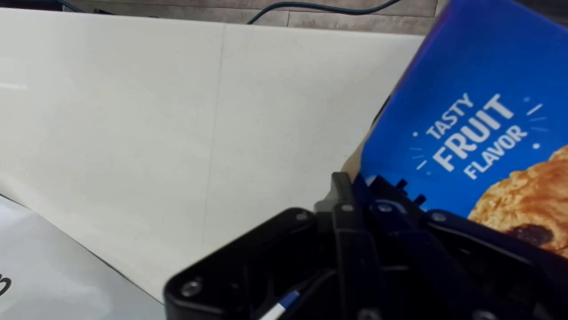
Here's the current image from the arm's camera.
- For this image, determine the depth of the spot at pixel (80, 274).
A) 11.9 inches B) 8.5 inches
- A
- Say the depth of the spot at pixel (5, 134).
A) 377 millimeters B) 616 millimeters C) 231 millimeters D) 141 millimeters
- A
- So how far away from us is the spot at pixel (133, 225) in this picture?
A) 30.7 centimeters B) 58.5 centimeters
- A
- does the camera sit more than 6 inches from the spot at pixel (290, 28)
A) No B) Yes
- B
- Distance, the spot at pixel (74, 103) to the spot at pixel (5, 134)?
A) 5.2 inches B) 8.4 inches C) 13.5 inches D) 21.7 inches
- A
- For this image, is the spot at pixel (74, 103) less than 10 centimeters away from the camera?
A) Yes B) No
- B
